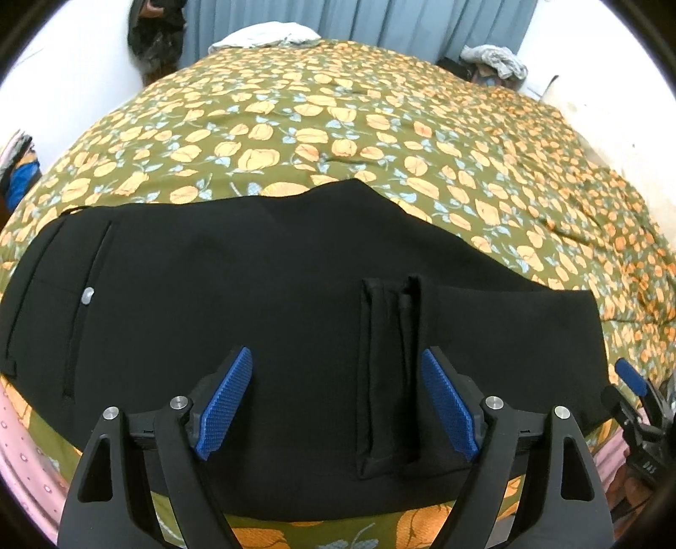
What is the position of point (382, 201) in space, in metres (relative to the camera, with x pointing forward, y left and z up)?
(0.212, -0.040, 0.066)

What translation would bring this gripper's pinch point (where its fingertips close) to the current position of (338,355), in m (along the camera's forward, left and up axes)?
(0.020, -0.002, -0.010)

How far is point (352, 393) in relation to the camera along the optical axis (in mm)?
141

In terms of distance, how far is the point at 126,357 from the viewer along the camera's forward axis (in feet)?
0.360

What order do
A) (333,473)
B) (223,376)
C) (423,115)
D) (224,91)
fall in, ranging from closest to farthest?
(223,376) < (333,473) < (224,91) < (423,115)

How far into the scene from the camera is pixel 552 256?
29.7 centimetres

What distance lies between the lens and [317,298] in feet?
0.543

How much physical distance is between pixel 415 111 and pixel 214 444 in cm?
63.5

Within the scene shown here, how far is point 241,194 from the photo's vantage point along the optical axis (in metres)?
0.225

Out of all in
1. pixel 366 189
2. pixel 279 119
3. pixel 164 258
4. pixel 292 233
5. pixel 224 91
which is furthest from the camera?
pixel 224 91

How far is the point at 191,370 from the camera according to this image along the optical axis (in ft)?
0.411

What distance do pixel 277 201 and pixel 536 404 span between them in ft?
0.927

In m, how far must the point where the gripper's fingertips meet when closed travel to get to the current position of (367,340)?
0.036

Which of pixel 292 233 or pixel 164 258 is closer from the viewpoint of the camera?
pixel 164 258

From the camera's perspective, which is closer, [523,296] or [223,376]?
[223,376]

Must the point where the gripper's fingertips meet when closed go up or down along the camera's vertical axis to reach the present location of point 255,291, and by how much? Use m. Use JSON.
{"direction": "up", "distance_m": 0.027}

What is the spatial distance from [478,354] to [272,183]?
0.770 feet

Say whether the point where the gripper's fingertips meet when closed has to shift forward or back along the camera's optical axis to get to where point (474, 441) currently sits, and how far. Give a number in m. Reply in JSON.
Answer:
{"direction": "back", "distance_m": 0.072}

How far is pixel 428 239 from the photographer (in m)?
0.207

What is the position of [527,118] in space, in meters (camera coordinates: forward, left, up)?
(0.803, -0.919, 0.771)

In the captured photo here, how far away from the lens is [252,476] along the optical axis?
10.4 cm

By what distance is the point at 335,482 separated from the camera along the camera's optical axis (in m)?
0.113

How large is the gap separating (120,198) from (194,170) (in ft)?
0.306

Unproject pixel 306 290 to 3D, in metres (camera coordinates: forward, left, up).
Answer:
(0.167, 0.018, -0.007)

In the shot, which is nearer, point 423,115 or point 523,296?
point 523,296

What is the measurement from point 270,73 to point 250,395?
0.690 meters

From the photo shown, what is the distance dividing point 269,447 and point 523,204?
49.4 cm
